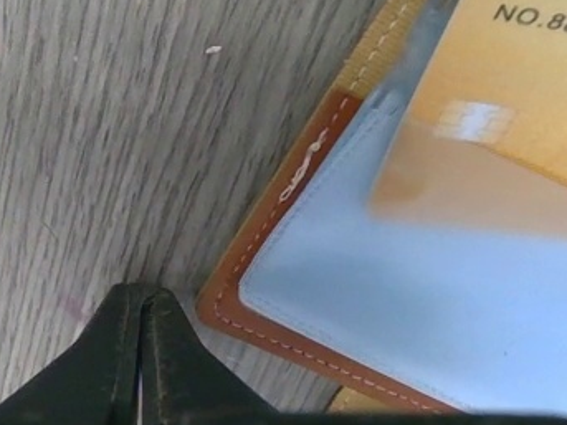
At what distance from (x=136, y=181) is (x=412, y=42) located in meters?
0.055

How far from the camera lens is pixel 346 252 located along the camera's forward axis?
0.140 metres

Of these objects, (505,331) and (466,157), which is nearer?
(466,157)

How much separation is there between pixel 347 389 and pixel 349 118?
0.065 m

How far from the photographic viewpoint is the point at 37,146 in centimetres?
12.9

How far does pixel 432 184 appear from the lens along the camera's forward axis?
0.433ft

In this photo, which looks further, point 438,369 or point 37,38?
point 438,369

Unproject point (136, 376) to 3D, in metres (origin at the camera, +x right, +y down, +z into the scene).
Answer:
(-0.020, 0.023, 0.097)

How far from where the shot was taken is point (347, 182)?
0.439 feet

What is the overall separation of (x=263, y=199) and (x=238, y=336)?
32 mm

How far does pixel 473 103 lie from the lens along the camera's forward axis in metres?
0.120

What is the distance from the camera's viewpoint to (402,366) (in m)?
0.153

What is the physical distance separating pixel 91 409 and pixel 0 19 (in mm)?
72

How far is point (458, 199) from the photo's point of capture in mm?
134

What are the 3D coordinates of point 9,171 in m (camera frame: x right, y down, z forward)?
(-0.053, -0.008, 0.132)

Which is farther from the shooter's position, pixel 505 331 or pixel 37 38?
pixel 505 331

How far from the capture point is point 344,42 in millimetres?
126

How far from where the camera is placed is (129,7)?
0.118 m

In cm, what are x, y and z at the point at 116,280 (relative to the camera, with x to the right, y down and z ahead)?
(-3.5, 1.4, 14.7)

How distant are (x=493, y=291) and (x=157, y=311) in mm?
65
